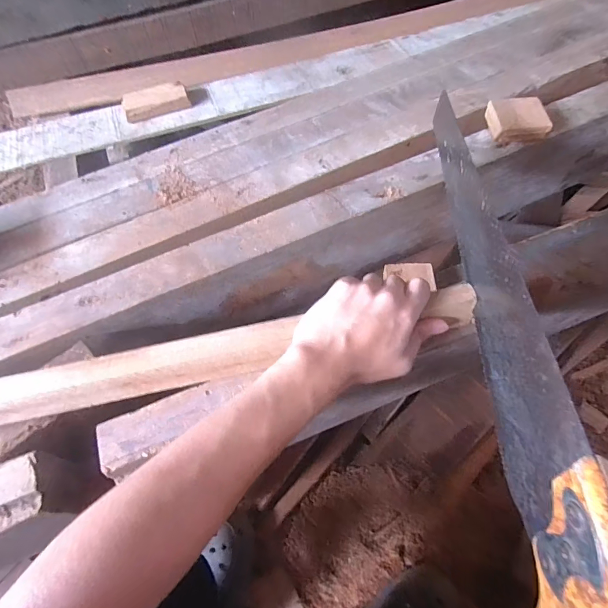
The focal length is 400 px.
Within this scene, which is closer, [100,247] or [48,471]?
[48,471]

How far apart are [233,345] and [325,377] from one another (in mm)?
92

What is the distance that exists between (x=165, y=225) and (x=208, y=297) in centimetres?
9.9

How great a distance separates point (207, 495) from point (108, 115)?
2.678ft

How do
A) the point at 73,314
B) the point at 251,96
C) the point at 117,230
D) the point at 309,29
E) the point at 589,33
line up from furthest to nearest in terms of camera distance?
1. the point at 309,29
2. the point at 251,96
3. the point at 589,33
4. the point at 117,230
5. the point at 73,314

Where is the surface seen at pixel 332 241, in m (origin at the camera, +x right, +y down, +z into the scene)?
(0.034, -0.074, 0.467)

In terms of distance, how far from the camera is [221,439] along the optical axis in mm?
255

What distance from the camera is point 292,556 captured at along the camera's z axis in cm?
61.8

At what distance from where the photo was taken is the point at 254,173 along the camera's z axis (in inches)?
19.51

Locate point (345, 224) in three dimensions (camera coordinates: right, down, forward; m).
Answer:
(0.048, -0.091, 0.455)

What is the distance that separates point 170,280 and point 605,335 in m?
0.79

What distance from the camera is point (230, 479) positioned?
249 mm

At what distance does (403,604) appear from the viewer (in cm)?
54.0

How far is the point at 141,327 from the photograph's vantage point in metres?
0.44

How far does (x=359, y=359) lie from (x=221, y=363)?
11.9cm

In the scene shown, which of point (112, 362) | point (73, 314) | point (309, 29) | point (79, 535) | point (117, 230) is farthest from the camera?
point (309, 29)

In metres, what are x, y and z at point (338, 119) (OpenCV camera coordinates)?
(0.046, -0.249, 0.536)

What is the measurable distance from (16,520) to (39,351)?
0.15 meters

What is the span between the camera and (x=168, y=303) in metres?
0.43

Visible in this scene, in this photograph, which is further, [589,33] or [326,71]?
[326,71]

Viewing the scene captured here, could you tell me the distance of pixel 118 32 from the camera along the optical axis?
2.845ft

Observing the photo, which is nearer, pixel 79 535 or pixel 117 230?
pixel 79 535

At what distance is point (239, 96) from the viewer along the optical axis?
0.81 meters
